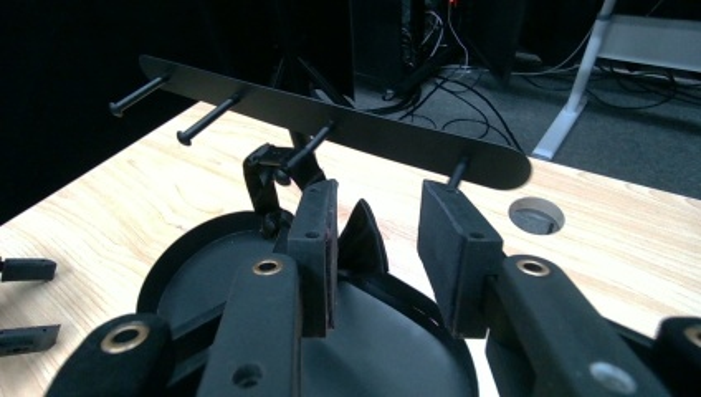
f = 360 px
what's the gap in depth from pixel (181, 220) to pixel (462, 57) 136.0 centimeters.
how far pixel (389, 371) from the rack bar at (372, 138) 18.3 centimeters.
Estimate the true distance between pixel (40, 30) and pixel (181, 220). 73.4 centimeters.
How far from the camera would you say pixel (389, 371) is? 26.3 centimeters.
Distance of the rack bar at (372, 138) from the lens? 16.8 centimeters.
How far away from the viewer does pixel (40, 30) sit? 78.8 centimeters.
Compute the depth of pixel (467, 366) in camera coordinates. 24.0 centimeters.
